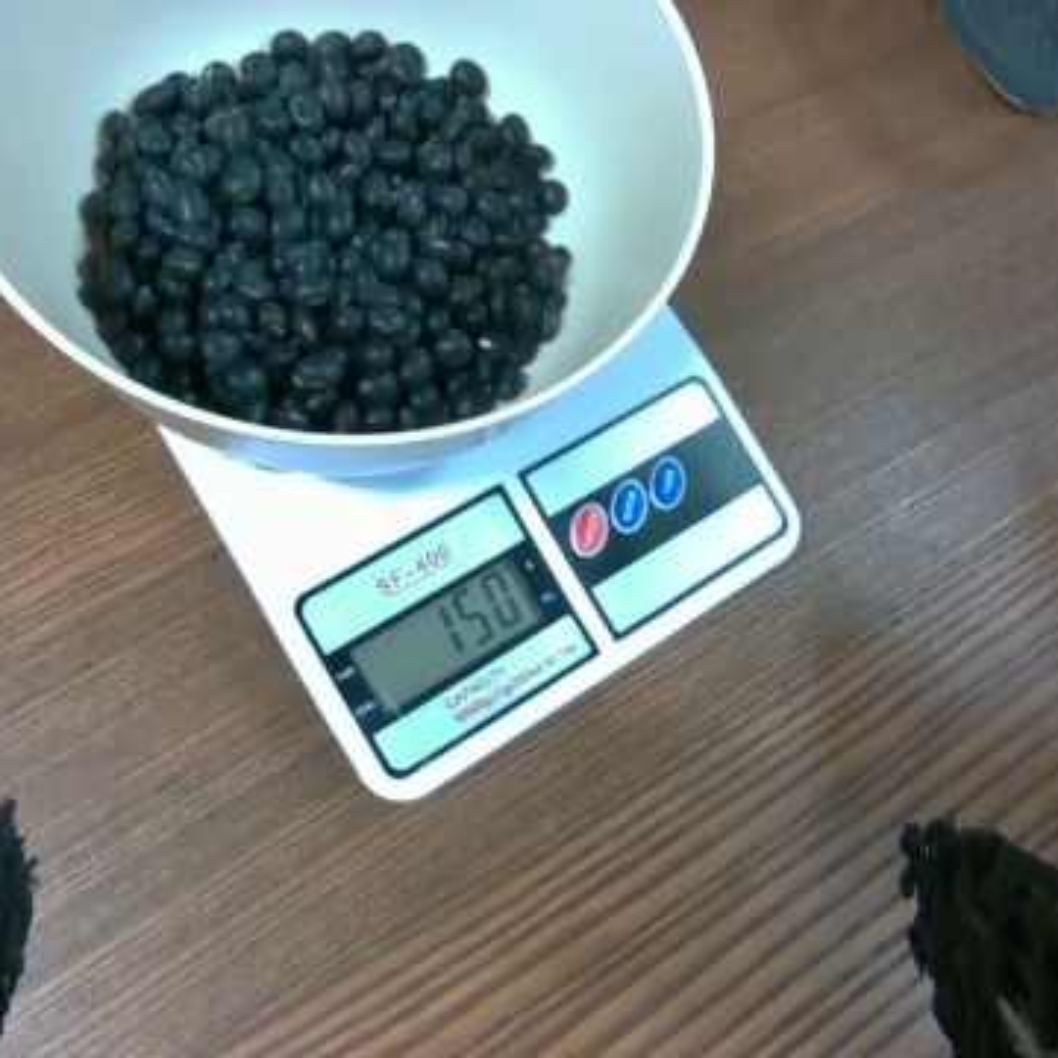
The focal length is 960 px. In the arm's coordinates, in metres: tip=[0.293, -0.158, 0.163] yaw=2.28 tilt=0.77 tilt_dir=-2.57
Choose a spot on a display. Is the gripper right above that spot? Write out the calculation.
Display: pixel (445, 624)
Where the gripper would land: (404, 843)
Error right in the image ≈ 0.008 m
Error up in the image ≈ 0.057 m
Image right, in the arm's axes = (cos(yaw), sin(yaw)) = (cos(2.28), sin(2.28)) = (-0.651, 0.759)
Image up, in the arm's axes = (-sin(yaw), cos(yaw)) = (-0.759, -0.651)
Move = error right × image right + error up × image up = 0.008 × (-0.651, 0.759) + 0.057 × (-0.759, -0.651) = (-0.048, -0.031) m
Target = tip + move = (0.293, -0.158) + (-0.048, -0.031) = (0.245, -0.189) m
Distance to move = √((-0.048)² + (-0.031)²) = 0.057 m
Lined up (within 0.02 m)? 0.057 ≥ 0.02, so no
